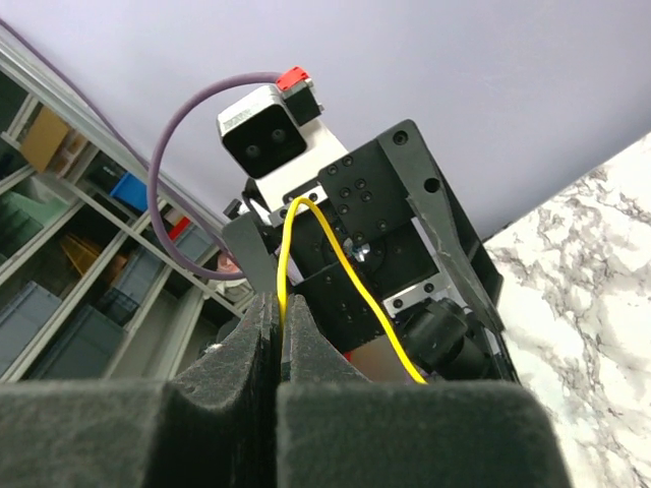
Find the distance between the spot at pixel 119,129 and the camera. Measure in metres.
It's roughly 0.738 metres from the lens.
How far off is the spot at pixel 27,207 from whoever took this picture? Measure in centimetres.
Roughly 230.3 centimetres from the viewpoint.
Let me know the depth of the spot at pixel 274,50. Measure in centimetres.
Roughly 67.2 centimetres from the viewpoint.
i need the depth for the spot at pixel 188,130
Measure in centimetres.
Maybe 72.9 centimetres.
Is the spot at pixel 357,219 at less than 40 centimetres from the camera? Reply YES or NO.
YES
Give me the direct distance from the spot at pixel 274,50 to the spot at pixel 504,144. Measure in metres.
About 0.400 metres, straight-line.
